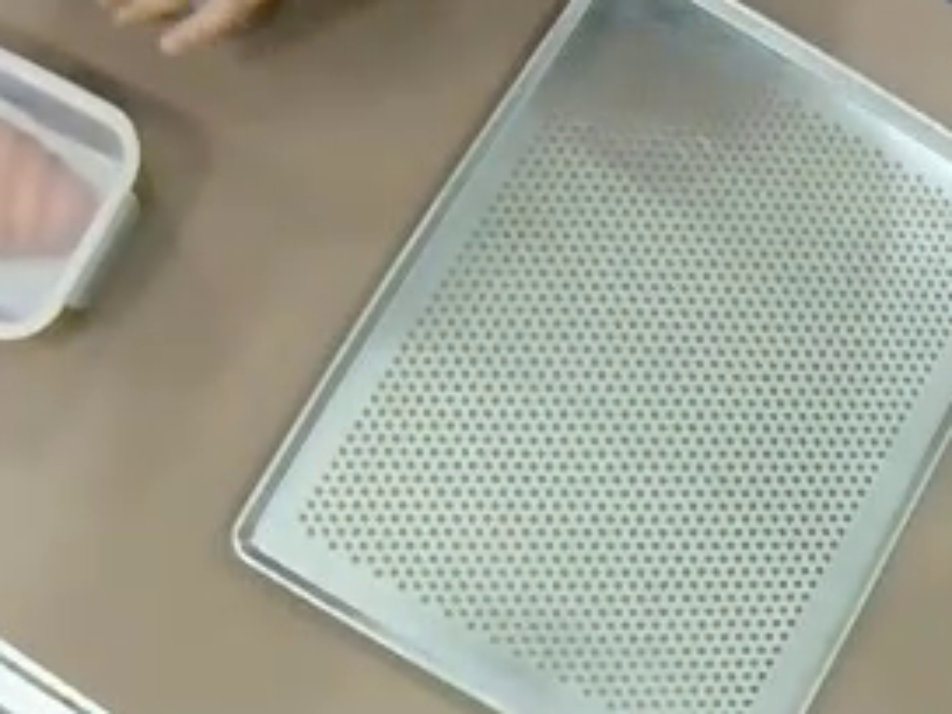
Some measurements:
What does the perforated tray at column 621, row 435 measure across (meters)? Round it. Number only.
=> 0.31
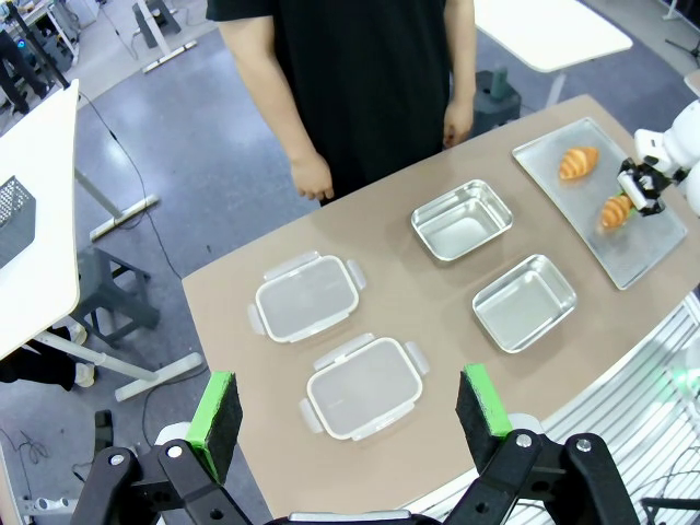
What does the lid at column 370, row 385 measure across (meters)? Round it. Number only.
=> 0.19
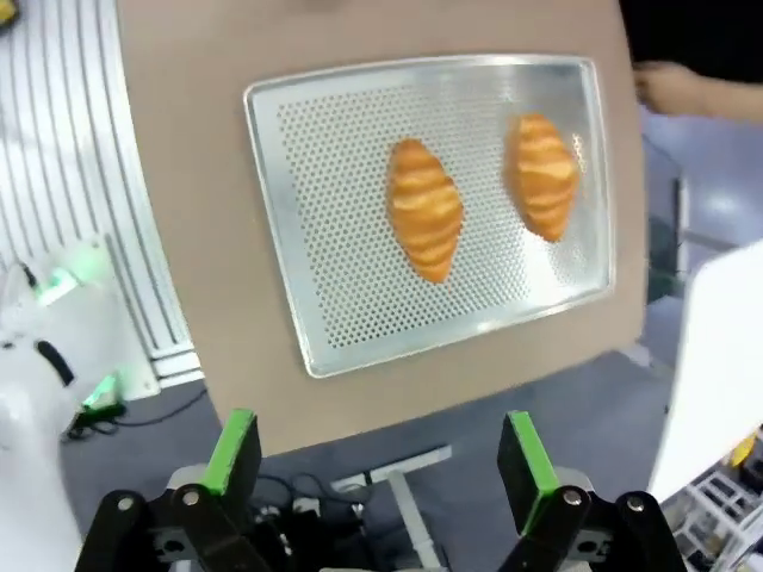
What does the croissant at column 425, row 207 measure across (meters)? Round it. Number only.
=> 0.07
